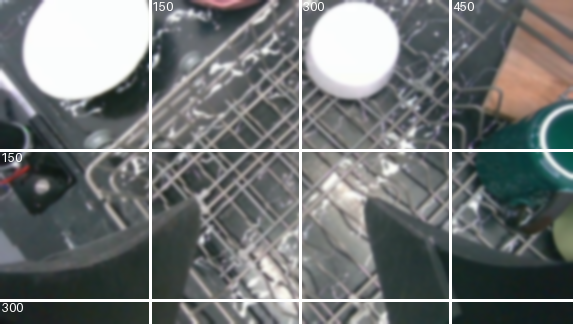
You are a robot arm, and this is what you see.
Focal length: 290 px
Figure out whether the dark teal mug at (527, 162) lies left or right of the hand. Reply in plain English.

Pretty sure it's right.

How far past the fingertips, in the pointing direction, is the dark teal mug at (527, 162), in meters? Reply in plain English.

0.078 meters or so.

